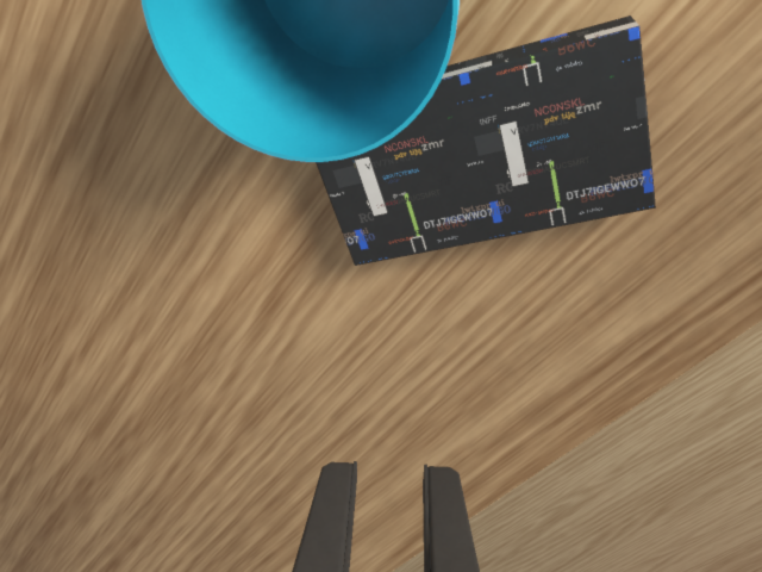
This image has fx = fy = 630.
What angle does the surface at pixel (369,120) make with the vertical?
2 degrees

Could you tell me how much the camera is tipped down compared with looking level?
55 degrees

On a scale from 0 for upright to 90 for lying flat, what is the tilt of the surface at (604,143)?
90 degrees

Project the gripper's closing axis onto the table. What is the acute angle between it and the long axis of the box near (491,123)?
18 degrees

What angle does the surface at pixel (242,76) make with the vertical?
2 degrees

